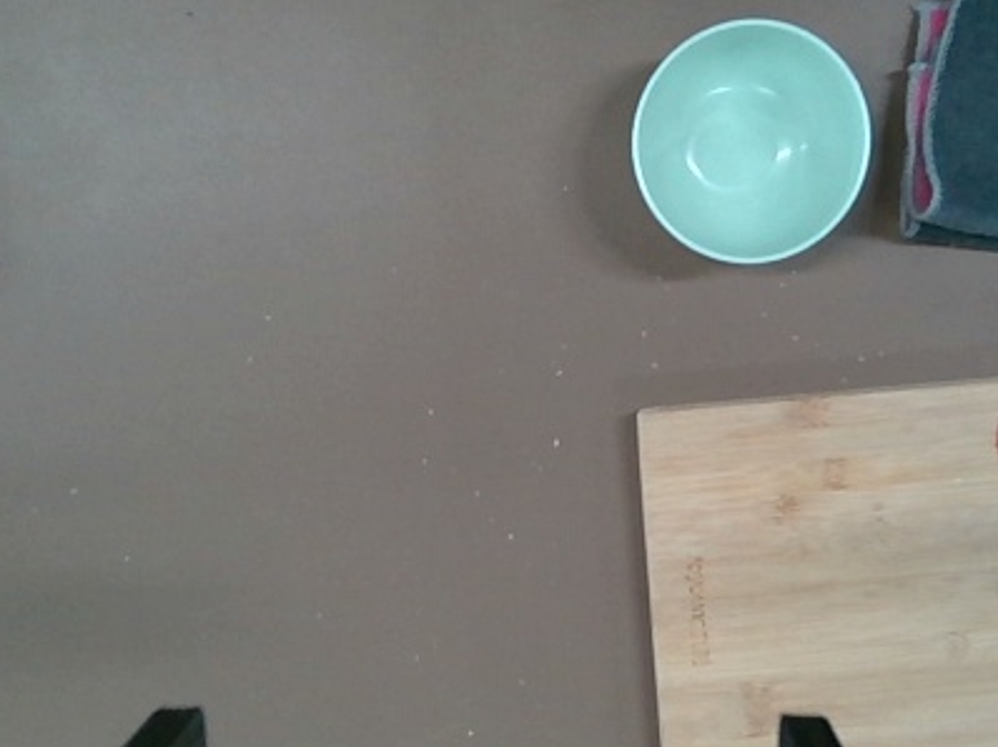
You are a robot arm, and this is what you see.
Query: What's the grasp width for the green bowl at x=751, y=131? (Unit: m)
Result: 0.117 m
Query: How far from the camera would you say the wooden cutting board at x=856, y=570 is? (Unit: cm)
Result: 55.9 cm
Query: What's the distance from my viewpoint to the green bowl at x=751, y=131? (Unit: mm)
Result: 517 mm
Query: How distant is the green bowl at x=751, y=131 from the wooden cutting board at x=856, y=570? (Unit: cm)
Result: 25.5 cm
